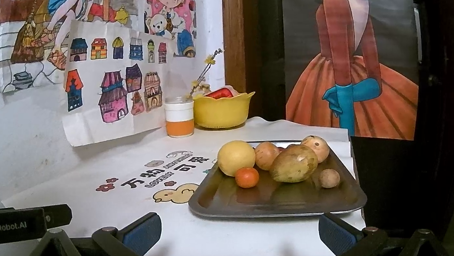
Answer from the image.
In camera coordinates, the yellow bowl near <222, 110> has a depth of 26.6 in.
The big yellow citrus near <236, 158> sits 14.0 in from the camera.
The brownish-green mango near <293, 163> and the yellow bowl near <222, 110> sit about 15.8 in from each other.
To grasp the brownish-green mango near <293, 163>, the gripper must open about 2.6 in.
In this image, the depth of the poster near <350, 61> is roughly 34.4 in.
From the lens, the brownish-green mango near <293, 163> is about 12.5 in away.
